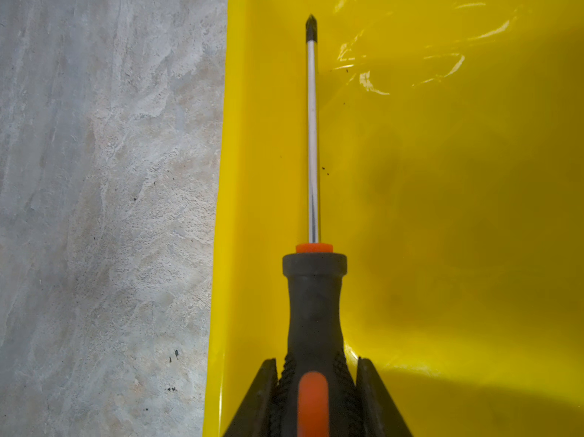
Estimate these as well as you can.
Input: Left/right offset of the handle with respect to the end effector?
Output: The horizontal offset in the image from the tool tip to the handle is 5 millimeters left.
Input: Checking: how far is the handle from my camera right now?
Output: From the look of it, the handle is 69 millimeters from the camera.
